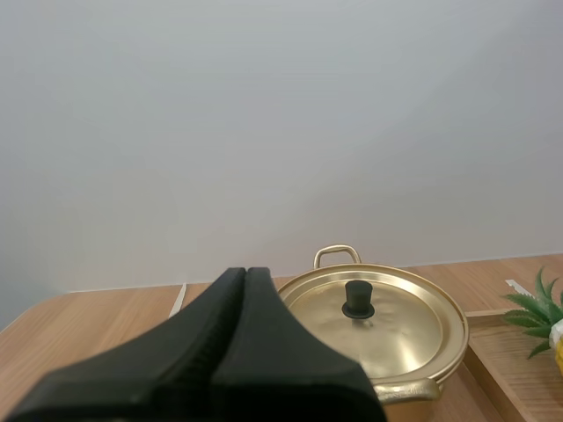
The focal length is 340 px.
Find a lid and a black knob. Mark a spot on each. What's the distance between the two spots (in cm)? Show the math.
Lid: at (378, 314), depth: about 29.1 cm
Black knob: at (356, 308), depth: about 28.9 cm
Offset in the image plane: about 2.0 cm
Depth offset = 29.1 - 28.9 = 0.2 cm
Distance = sqrt(offset in the image plane^2 + depth offset^2) = sqrt(2.0^2 + 0.2^2) = 2.0 cm
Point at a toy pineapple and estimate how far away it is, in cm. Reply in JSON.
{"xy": [540, 316], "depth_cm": 31.2}
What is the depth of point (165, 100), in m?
0.429
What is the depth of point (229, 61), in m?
0.417
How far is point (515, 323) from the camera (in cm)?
32.9
